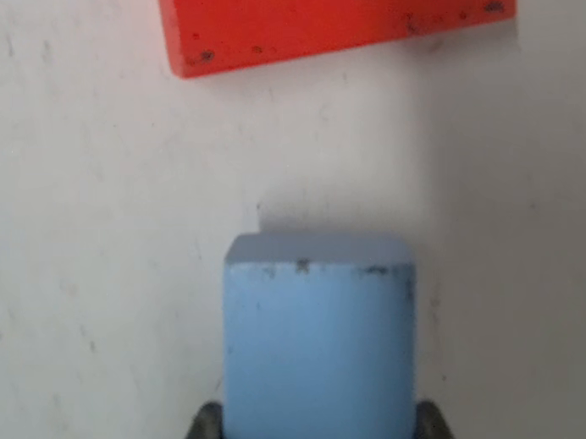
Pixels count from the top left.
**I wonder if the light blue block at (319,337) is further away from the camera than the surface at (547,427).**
no

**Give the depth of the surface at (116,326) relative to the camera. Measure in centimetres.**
~10.5 centimetres

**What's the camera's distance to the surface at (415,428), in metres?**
~0.094 metres

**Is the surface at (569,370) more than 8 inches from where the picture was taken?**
no

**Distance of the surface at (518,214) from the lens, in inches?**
~5.0 inches

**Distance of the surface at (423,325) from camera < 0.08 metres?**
no

